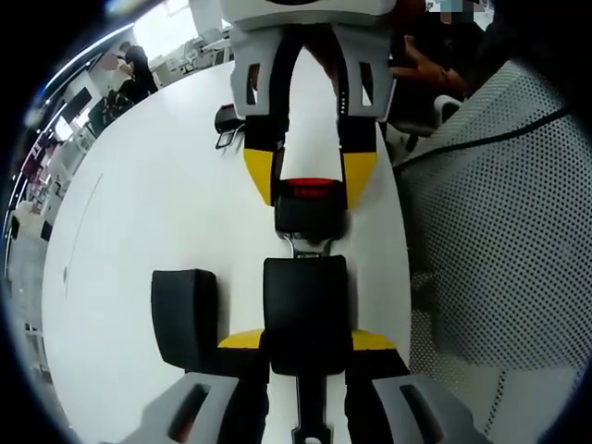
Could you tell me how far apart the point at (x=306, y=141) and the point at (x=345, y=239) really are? The distance is about 114 mm.
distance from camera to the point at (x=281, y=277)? 109 mm, roughly.
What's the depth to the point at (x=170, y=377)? 108 mm from the camera.
